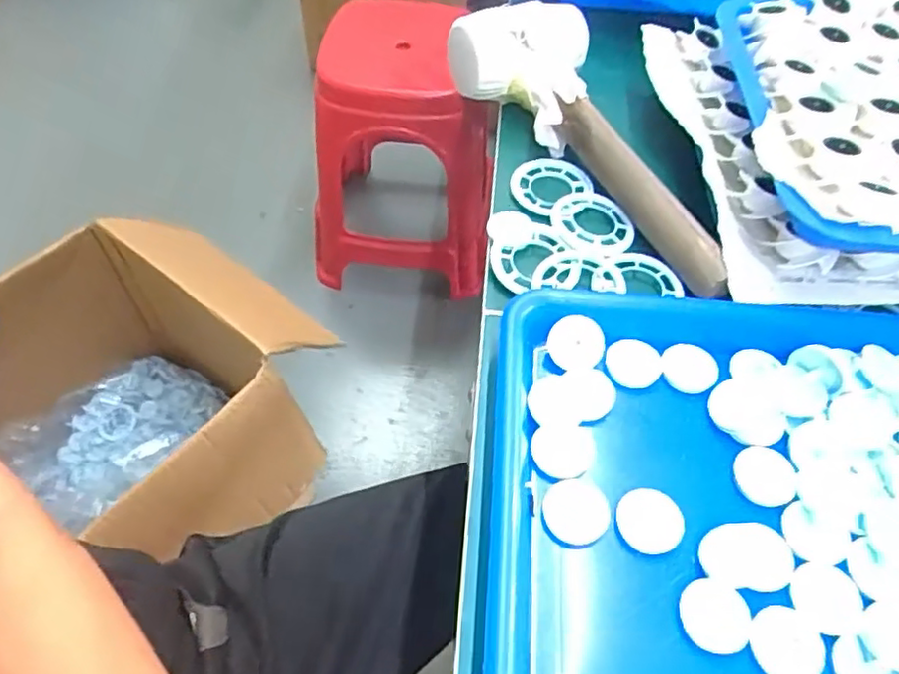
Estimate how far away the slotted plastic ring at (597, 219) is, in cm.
43.5
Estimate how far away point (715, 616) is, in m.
0.293
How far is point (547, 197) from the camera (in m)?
0.455
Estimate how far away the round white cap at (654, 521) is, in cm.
31.8
